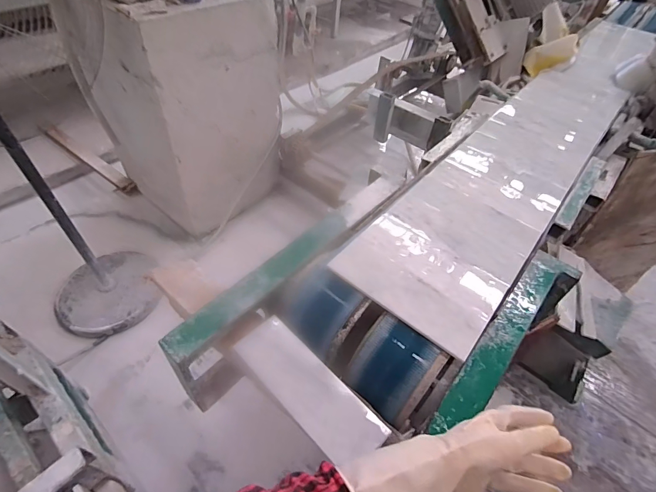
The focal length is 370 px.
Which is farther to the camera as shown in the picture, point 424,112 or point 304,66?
point 304,66

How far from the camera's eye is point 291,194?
188.8 centimetres

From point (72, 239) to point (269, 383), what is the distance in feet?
3.455

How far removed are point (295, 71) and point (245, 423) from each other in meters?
2.108

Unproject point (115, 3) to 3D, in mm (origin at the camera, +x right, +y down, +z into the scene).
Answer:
(-622, -709, 1070)

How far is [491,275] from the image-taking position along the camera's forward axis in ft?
2.426

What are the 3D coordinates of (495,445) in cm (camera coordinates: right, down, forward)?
(17.4, 20.8, 38.0)

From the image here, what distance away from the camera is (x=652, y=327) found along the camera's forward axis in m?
1.556

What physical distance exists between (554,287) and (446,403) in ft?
1.301

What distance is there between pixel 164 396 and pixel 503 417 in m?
1.192

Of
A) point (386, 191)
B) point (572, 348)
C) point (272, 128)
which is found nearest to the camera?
point (386, 191)

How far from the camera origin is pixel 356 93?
5.922ft

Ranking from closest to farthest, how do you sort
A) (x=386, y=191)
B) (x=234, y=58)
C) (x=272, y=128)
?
(x=386, y=191) → (x=234, y=58) → (x=272, y=128)

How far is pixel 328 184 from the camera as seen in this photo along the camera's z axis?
185.0 cm

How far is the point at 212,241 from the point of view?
174.5 cm

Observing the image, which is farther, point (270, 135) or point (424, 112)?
point (270, 135)

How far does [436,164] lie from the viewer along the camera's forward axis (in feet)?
3.244

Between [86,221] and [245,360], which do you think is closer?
[245,360]

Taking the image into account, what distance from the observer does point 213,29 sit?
121.7 cm

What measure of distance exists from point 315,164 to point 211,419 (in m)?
1.183

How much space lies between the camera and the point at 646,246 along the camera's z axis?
1425mm

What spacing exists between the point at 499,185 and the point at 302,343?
2.085 ft

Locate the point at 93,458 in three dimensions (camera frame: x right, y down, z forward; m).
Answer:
(-0.500, 0.453, 0.780)
